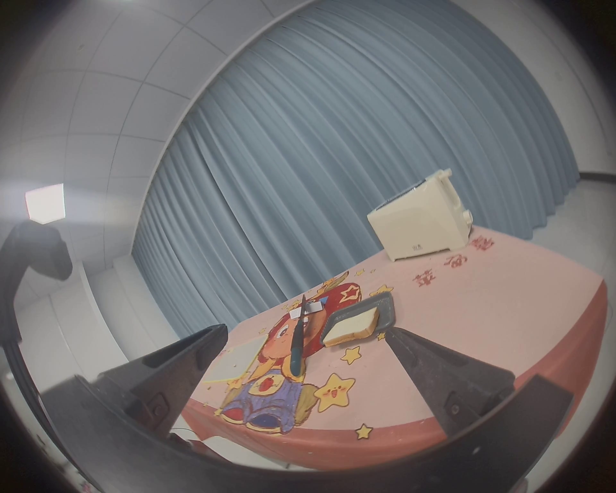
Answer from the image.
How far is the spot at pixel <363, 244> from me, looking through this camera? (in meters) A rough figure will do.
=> 1.1 m
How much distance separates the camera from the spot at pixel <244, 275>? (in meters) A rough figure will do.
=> 1.5 m
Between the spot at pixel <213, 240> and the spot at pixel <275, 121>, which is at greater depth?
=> The spot at pixel <213, 240>
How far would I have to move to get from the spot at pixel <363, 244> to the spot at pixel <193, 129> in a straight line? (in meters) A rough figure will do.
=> 2.0 m
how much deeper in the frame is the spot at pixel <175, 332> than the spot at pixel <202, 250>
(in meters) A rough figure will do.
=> 1.0 m
